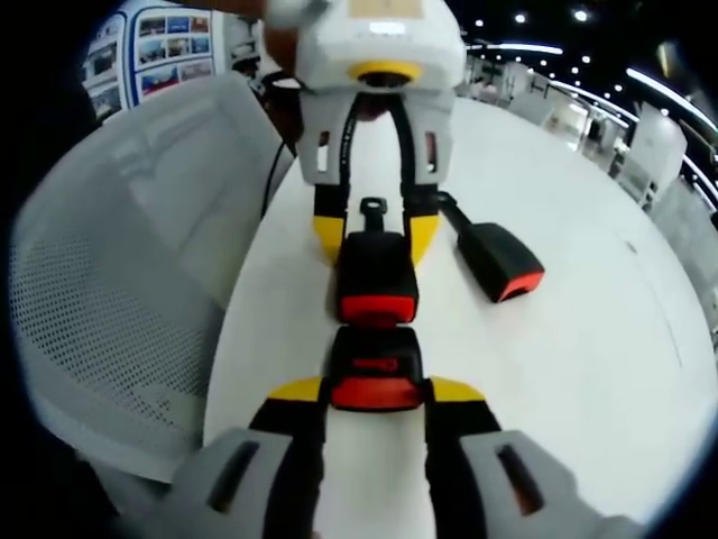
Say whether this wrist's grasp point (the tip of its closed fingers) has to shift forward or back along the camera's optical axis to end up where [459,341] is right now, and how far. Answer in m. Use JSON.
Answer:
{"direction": "forward", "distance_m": 0.023}

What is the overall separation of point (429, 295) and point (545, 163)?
1.897 ft

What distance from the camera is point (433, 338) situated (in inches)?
5.95

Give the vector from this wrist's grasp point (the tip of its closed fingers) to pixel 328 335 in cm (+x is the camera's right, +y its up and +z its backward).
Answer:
(-3.0, 2.2, -2.7)

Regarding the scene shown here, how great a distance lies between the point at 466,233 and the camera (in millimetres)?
193

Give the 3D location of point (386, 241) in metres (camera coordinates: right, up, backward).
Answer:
(0.014, 0.024, -0.172)

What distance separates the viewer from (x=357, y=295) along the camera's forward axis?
0.135 meters

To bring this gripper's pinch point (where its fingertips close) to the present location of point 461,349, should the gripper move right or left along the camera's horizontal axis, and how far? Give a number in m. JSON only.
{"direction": "right", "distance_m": 0.059}

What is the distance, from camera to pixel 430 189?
147mm

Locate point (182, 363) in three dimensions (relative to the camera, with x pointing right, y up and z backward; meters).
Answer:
(-0.136, -0.065, -0.127)

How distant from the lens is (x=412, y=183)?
0.476 feet

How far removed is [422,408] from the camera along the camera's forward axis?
0.120 metres

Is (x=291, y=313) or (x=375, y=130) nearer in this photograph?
(x=291, y=313)

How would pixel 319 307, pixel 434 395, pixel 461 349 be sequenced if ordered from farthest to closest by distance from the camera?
pixel 319 307 → pixel 461 349 → pixel 434 395

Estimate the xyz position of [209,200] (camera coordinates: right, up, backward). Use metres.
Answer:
(-0.156, 0.074, -0.189)

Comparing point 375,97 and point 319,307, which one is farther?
point 319,307

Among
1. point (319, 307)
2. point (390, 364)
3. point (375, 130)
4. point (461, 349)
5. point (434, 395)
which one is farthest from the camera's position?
point (375, 130)

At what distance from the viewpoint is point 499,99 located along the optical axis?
3430 mm

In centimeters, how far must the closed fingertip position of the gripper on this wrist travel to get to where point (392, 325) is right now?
3.6

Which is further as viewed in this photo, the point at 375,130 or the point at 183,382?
the point at 375,130

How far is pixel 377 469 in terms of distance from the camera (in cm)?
9.7

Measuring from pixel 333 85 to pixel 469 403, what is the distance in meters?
0.155

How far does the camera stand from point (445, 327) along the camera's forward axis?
15.6cm

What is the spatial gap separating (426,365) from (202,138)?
0.963 feet

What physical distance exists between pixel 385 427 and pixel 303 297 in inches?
4.23

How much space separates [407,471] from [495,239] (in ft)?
0.588

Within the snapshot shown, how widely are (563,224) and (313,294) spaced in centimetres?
34.6
